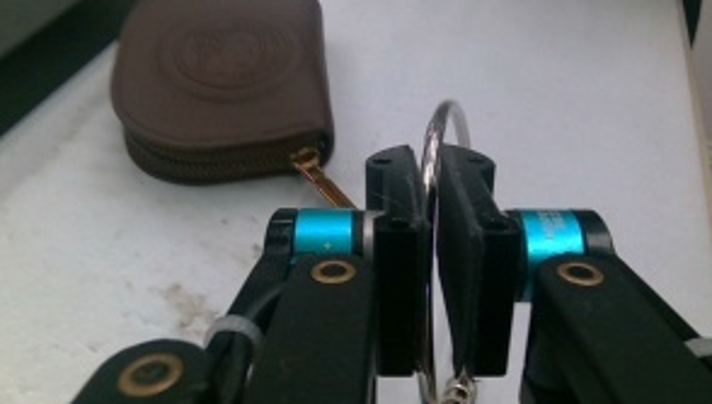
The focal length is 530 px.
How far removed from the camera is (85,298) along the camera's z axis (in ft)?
0.580

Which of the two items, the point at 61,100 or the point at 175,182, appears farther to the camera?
the point at 61,100

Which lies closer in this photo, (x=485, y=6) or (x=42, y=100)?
(x=42, y=100)

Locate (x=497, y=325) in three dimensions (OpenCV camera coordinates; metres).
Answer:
(0.023, 0.020, 0.084)

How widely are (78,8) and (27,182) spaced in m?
0.083

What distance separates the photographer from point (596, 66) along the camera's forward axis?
0.898 feet

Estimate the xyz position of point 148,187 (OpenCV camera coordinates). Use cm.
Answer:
(-8.0, -0.6, 20.7)

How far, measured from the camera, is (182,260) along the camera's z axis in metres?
0.187

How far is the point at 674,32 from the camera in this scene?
30.0cm

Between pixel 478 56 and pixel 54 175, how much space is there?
0.204 meters

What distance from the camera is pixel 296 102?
0.665ft

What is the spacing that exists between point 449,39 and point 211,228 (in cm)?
16.5

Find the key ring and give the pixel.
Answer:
(437, 134)

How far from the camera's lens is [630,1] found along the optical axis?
12.62 inches

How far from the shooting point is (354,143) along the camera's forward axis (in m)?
0.227

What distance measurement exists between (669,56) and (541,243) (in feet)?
0.867

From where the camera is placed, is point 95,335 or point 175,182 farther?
point 175,182

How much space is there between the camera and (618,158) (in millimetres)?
231
